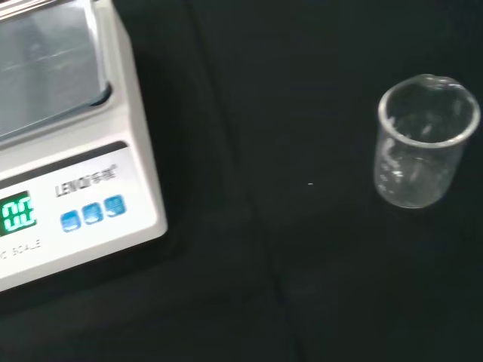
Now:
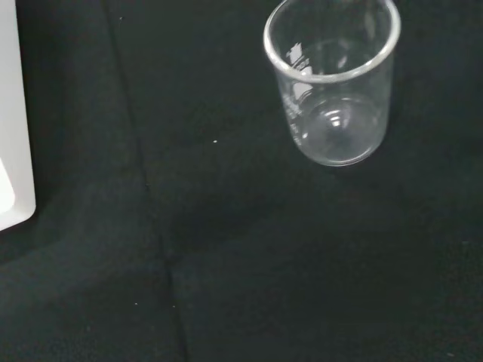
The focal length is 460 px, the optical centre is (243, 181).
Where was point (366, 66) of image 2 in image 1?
[450, 142]
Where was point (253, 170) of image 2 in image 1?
[341, 208]
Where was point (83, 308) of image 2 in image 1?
[212, 307]
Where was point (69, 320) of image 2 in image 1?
[202, 315]
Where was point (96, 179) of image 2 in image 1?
[213, 208]
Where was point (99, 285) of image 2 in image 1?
[224, 289]
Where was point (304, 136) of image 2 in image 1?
[389, 184]
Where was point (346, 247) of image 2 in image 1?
[420, 271]
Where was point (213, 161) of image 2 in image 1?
[308, 199]
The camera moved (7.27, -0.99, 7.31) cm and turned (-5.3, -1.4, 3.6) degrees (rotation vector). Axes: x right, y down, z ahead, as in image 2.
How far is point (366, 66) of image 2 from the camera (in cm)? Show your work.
In image 1: (450, 142)
Lens distortion: small
Corrected for the turn = (450, 142) rotated by (5.3, 1.4, -3.6) degrees = (462, 84)
Shift in x = 462 − 366 = 96 px
Pixels from centre = 462 − 243 = 219 px
Depth = (focal length × move right − pixels from centre × move ahead) ÷ shift = (460 × 7.27 − 219 × 7.31) ÷ 96 = (3344.2 − 1600.89) ÷ 96 = 1743.31 ÷ 96 = 18.2 cm
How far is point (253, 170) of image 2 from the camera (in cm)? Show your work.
In image 1: (341, 208)
Lens distortion: small
Corrected for the turn = (341, 208) rotated by (5.3, 1.4, -3.6) degrees = (353, 159)
Shift in x = 353 − 253 = 100 px
Pixels from centre = 353 − 243 = 110 px
Depth = (focal length × move right − pixels from centre × move ahead) ÷ shift = (460 × 7.27 − 110 × 7.31) ÷ 100 = (3344.2 − 804.1) ÷ 100 = 2540.1 ÷ 100 = 25.4 cm
